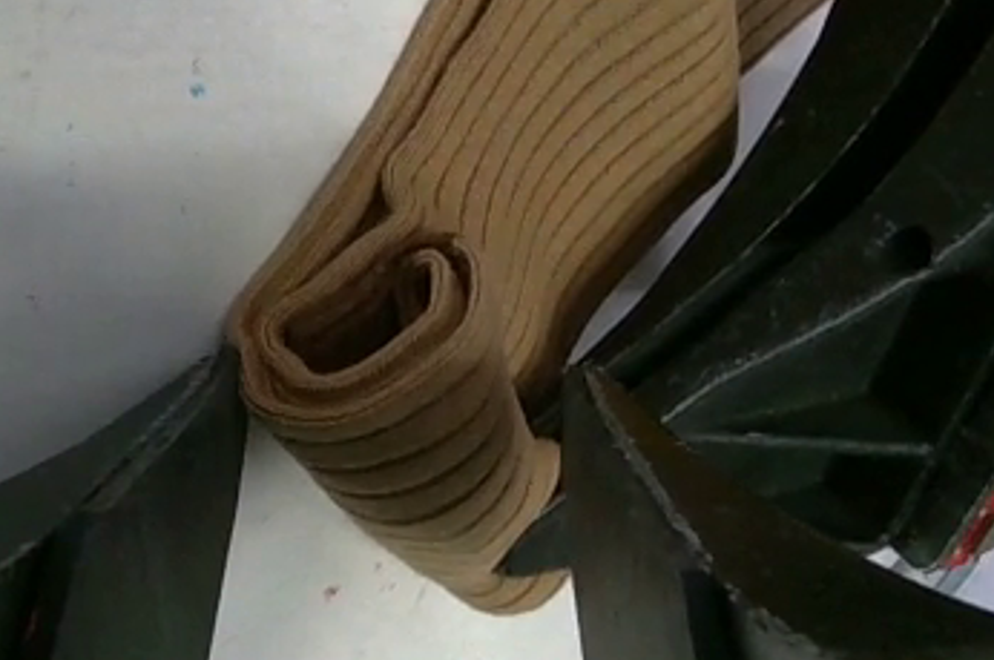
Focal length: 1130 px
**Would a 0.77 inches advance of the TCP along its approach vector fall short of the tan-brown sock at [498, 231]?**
Yes

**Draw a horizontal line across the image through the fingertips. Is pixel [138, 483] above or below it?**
Below

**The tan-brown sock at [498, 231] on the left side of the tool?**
No

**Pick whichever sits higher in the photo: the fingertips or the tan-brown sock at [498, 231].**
The tan-brown sock at [498, 231]

